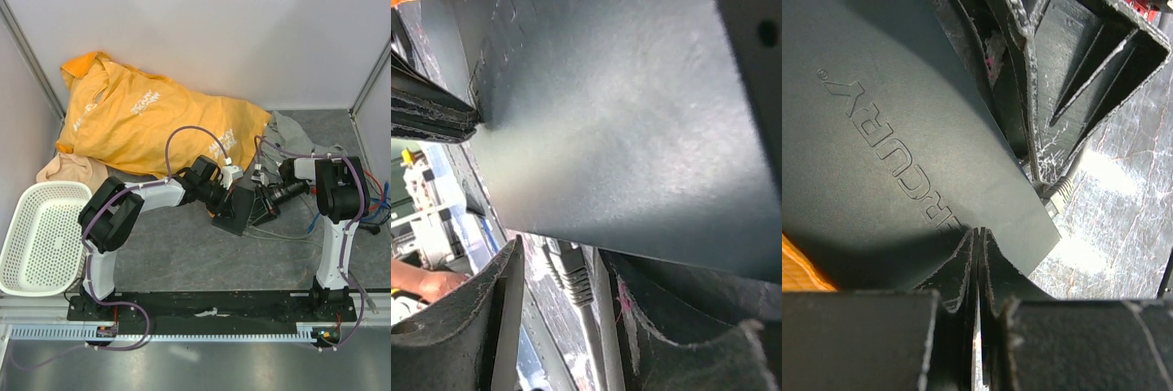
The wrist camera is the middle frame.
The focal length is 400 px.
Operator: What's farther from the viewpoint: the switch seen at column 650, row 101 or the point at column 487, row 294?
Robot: point at column 487, row 294
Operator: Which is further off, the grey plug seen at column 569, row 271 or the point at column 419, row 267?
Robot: point at column 419, row 267
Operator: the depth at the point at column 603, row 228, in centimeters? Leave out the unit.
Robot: 8.3
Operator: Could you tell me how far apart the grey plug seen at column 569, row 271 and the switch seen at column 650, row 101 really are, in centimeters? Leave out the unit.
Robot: 11.5
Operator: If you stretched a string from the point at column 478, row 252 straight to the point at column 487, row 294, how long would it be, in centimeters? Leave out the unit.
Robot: 52.6
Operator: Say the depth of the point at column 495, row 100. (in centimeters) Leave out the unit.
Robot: 11.7
